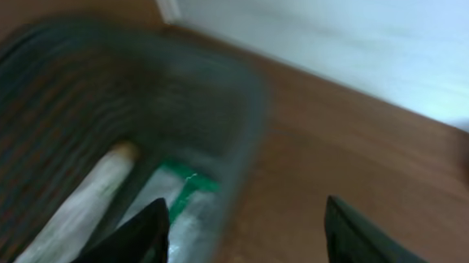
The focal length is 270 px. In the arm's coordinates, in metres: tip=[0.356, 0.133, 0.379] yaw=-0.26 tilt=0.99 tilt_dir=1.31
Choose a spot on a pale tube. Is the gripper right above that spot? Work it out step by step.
Pale tube: pixel (78, 208)
Spot straight below the gripper: (246, 259)
Error right in the image ≈ -0.260 m
Error up in the image ≈ 0.062 m
Image right, in the arm's axes = (cos(yaw), sin(yaw)) = (cos(-0.26), sin(-0.26)) = (0.966, -0.257)
Image up, in the arm's axes = (-sin(yaw), cos(yaw)) = (0.257, 0.966)
Move = error right × image right + error up × image up = -0.260 × (0.966, -0.257) + 0.062 × (0.257, 0.966) = (-0.235, 0.127) m
Goal = tip + move = (0.356, 0.133) + (-0.235, 0.127) = (0.121, 0.260) m
Distance to move = √((-0.235)² + 0.127²) = 0.267 m
Lined up (within 0.02 m)? 0.267 ≥ 0.02, so no
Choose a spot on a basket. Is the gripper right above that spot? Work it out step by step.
Basket: pixel (232, 78)
Spot straight below the gripper: (246, 259)
Error right in the image ≈ -0.016 m
Error up in the image ≈ 0.152 m
Image right, in the arm's axes = (cos(yaw), sin(yaw)) = (cos(-0.26), sin(-0.26)) = (0.966, -0.257)
Image up, in the arm's axes = (-sin(yaw), cos(yaw)) = (0.257, 0.966)
Move = error right × image right + error up × image up = -0.016 × (0.966, -0.257) + 0.152 × (0.257, 0.966) = (0.024, 0.151) m
Goal = tip + move = (0.356, 0.133) + (0.024, 0.151) = (0.380, 0.284) m
Distance to move = √(0.024² + 0.151²) = 0.153 m
Lined up (within 0.02 m)? 0.153 ≥ 0.02, so no
